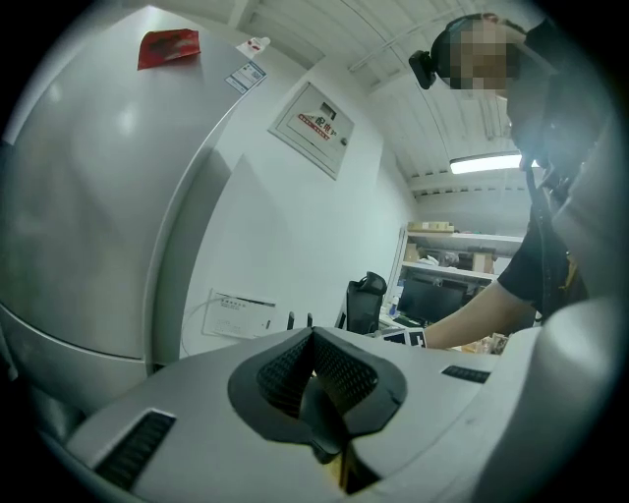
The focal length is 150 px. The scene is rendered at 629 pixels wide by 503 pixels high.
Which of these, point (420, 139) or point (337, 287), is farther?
point (420, 139)

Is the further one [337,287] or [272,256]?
[337,287]

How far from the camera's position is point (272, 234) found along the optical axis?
2.217ft

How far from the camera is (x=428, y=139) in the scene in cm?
130.0

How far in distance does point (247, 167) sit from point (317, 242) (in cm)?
51.8

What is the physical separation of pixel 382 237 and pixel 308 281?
1.228 metres

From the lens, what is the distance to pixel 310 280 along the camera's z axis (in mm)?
825

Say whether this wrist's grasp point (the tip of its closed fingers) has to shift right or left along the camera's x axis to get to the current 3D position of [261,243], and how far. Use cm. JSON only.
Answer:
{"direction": "left", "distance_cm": 24.0}

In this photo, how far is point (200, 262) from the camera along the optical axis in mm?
512

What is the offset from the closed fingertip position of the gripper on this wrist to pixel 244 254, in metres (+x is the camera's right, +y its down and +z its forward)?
(-0.307, -0.038, 0.501)

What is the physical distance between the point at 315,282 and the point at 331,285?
0.132 m

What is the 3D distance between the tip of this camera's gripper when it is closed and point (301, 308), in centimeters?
75.5

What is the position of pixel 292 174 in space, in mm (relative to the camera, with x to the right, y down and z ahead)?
(-104, -390, 695)

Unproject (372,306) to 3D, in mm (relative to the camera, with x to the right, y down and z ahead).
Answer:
(524, 479, 1202)

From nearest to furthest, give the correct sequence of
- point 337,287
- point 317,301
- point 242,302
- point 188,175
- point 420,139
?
point 188,175
point 242,302
point 317,301
point 337,287
point 420,139

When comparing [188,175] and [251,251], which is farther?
[251,251]

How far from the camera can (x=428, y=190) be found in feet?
6.942

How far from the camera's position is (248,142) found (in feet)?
1.815

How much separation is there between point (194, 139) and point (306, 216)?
59.3 cm

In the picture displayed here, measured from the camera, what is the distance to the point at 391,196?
5.622 feet

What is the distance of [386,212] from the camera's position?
5.433 feet

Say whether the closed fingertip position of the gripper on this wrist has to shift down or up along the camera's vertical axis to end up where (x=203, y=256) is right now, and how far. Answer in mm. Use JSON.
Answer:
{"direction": "up", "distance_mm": 31}

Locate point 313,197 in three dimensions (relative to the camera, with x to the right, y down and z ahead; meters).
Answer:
(0.000, -0.291, 0.778)

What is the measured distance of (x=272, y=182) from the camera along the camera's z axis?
0.646m

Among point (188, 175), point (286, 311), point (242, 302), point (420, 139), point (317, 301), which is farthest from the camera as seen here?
point (420, 139)

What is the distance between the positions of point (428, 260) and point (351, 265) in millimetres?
1292

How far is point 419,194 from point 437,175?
23.77 inches
